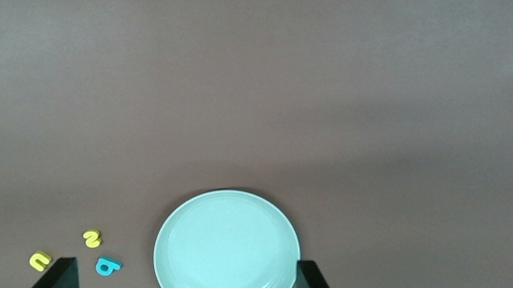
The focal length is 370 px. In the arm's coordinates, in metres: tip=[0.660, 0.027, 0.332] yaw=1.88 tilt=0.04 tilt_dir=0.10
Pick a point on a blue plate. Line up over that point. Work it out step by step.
Blue plate: pixel (226, 255)
Where the gripper would land: (206, 139)
Gap right in the image: about 0.025 m
Gap up in the image: about -0.166 m
Image right, in the arm's axes = (cos(yaw), sin(yaw)) = (cos(1.88), sin(1.88)) = (-0.304, 0.953)
Image up, in the arm's axes = (-sin(yaw), cos(yaw)) = (-0.953, -0.304)
Move = gap right * image right + gap up * image up = 0.025 * (-0.304, 0.953) + (-0.166) * (-0.953, -0.304) = (0.151, 0.074) m
Target = tip + move = (0.660, 0.027) + (0.151, 0.074) = (0.811, 0.101) m
Distance to move = sqrt(0.151^2 + 0.074^2) = 0.168 m
Lined up before the move (within 0.02 m)? 0.168 >= 0.02, so no
